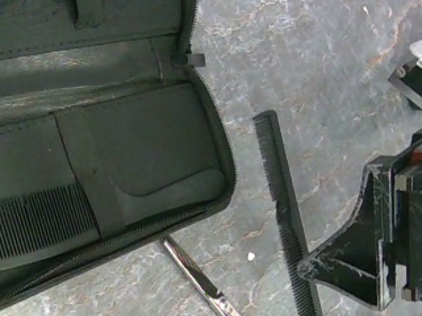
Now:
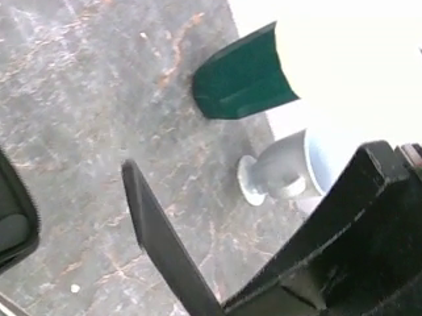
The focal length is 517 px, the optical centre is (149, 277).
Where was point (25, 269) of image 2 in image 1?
[210, 226]
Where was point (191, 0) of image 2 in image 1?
out of view
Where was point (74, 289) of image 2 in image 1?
[250, 256]
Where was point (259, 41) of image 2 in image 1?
out of view
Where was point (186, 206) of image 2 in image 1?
hidden
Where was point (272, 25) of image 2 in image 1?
out of view
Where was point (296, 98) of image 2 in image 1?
out of view
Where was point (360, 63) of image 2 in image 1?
out of view
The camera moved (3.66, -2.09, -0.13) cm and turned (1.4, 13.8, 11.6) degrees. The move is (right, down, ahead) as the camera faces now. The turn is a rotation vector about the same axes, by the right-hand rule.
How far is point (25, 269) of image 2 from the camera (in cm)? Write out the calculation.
In image 1: (210, 226)
Lens distortion: small
Without the rotation = (210, 226) rotated by (-1.4, -13.8, -11.6) degrees = (75, 240)
Shift in x = 75 − 25 = 50 px
Pixels from centre = 75 − 149 = -74 px
Depth = (focal length × move right − pixels from centre × move ahead) ÷ shift = (517 × 3.66 − (-74) × (-0.13)) ÷ 50 = (1892.22 − 9.62) ÷ 50 = 1882.6 ÷ 50 = 37.7 cm
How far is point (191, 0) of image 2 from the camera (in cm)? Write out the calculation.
In image 1: out of view, so can't triangulate
Depth by eye ≈ 61.4 cm
